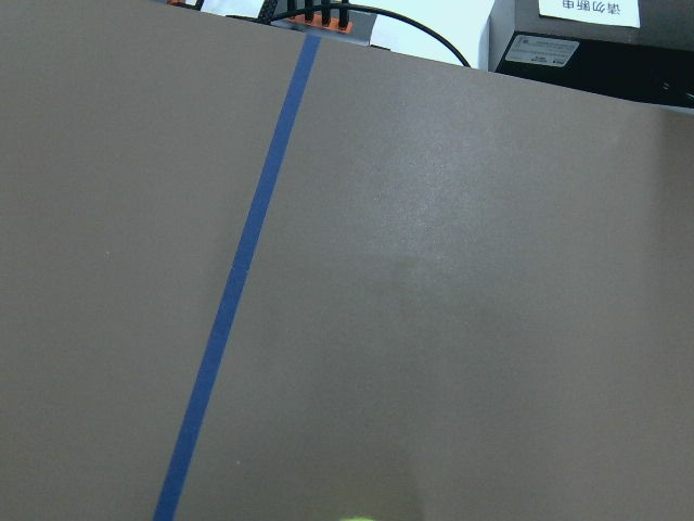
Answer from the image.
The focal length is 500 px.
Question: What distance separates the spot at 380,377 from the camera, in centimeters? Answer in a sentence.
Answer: The distance from the camera to the spot at 380,377 is 25.8 cm.

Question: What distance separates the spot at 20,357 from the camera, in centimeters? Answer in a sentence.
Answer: The distance from the camera to the spot at 20,357 is 25.4 cm.

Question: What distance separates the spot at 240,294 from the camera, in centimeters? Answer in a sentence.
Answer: The distance from the camera to the spot at 240,294 is 26.8 cm.

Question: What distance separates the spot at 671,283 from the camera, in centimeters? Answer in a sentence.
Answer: The distance from the camera to the spot at 671,283 is 28.1 cm.

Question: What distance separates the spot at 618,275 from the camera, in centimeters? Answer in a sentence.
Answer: The distance from the camera to the spot at 618,275 is 28.0 cm.

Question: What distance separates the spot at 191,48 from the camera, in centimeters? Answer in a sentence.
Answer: The distance from the camera to the spot at 191,48 is 31.5 cm.

